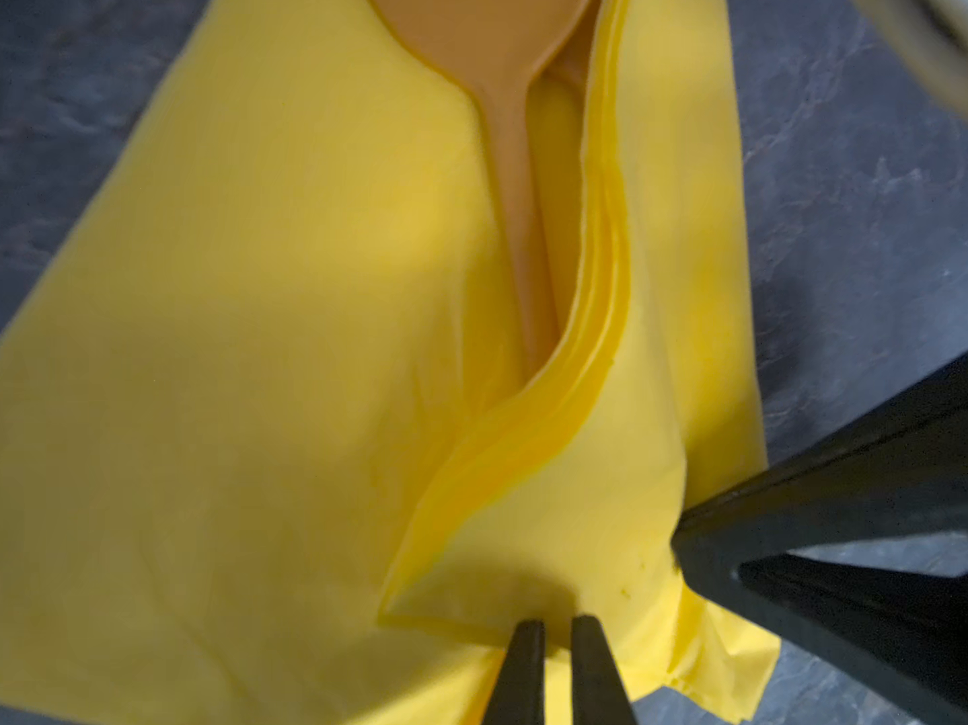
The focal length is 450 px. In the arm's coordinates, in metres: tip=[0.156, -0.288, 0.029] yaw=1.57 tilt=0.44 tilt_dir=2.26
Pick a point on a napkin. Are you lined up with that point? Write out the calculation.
Napkin: at (210, 411)
Spot straight below the gripper: (519, 599)
Offset right in the image: about -0.057 m
Offset up in the image: about 0.049 m
Image right, in the arm's axes = (cos(yaw), sin(yaw)) = (cos(1.57), sin(1.57)) = (0.001, 1.000)
Image up, in the arm's axes = (-sin(yaw), cos(yaw)) = (-1.000, 0.001)
Move = offset right * image right + offset up * image up = -0.057 * (0.001, 1.000) + 0.049 * (-1.000, 0.001) = (-0.049, -0.057) m
Target = tip + move = (0.156, -0.288) + (-0.049, -0.057) = (0.107, -0.345) m
Distance to move = sqrt((-0.049)^2 + (-0.057)^2) = 0.075 m
Lined up (within 0.02 m)? 0.075 >= 0.02, so no
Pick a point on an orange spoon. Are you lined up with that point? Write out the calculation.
Orange spoon: at (502, 62)
Spot straight below the gripper: (519, 599)
Offset right in the image: about -0.004 m
Offset up in the image: about 0.107 m
Image right, in the arm's axes = (cos(yaw), sin(yaw)) = (cos(1.57), sin(1.57)) = (0.001, 1.000)
Image up, in the arm's axes = (-sin(yaw), cos(yaw)) = (-1.000, 0.001)
Move = offset right * image right + offset up * image up = -0.004 * (0.001, 1.000) + 0.107 * (-1.000, 0.001) = (-0.107, -0.004) m
Target = tip + move = (0.156, -0.288) + (-0.107, -0.004) = (0.049, -0.292) m
Distance to move = sqrt((-0.107)^2 + (-0.004)^2) = 0.107 m
Lined up (within 0.02 m)? 0.107 >= 0.02, so no
